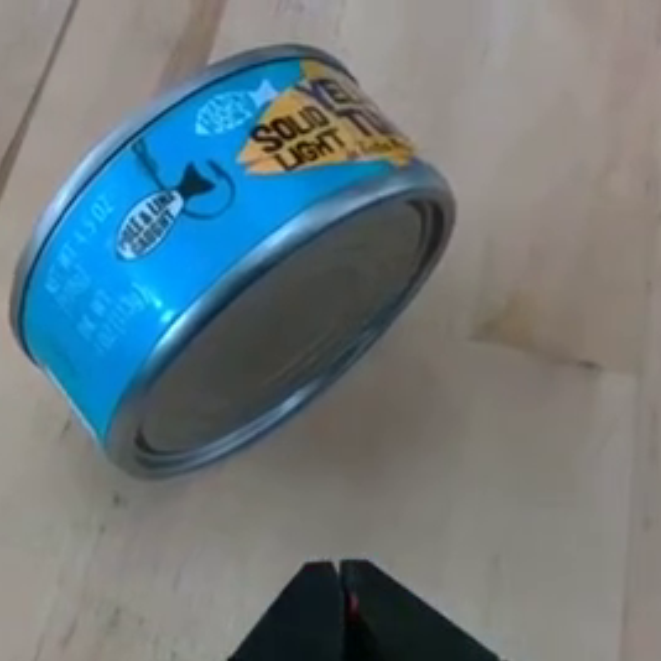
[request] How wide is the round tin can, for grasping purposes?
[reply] 0.070 m.
